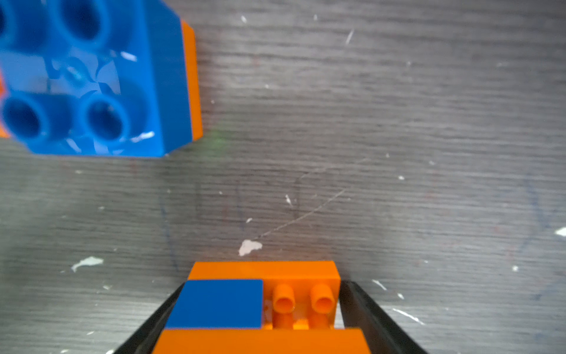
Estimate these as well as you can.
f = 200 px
- How far does the camera sit from pixel <124, 334>, in cm?
- about 10.4 centimeters
- How far does the camera sit from pixel <286, 158>, in cm?
- about 7.4 centimeters
- How far does the camera sit from pixel <468, 123>, in cm?
- about 6.9 centimeters
- How far does the camera sit from pixel <76, 312>, in cm?
- about 9.9 centimeters
- How far does the camera sit from pixel <334, 89>, in cm?
- about 6.6 centimeters
